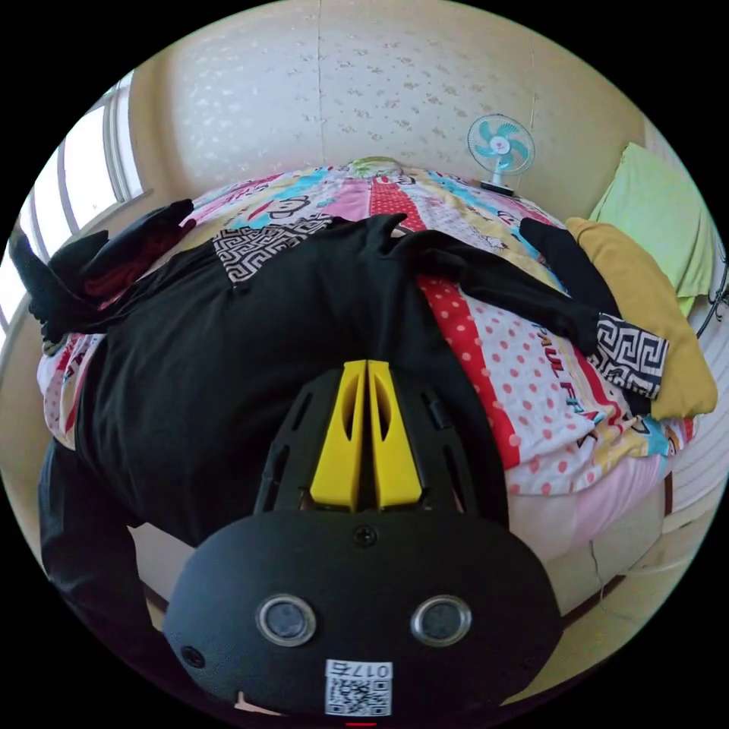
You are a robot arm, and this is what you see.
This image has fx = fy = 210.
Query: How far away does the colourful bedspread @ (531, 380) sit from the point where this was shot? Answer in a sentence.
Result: I'd say 14.1 centimetres.
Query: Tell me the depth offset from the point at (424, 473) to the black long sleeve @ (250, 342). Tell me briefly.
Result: 8.6 centimetres, approximately.
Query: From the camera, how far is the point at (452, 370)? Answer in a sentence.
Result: The camera is 13.6 centimetres from the point at (452, 370).
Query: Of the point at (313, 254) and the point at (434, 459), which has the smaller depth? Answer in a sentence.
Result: That's the point at (434, 459).
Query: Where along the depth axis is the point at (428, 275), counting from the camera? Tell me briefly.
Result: Estimated at 21.8 centimetres.
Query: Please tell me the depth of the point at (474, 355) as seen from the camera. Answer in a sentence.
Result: It's roughly 15.1 centimetres from the lens.
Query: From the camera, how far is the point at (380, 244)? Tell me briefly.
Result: Around 21.4 centimetres.
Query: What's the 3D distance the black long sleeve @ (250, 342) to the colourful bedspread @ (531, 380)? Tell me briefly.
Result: Roughly 22.5 centimetres.
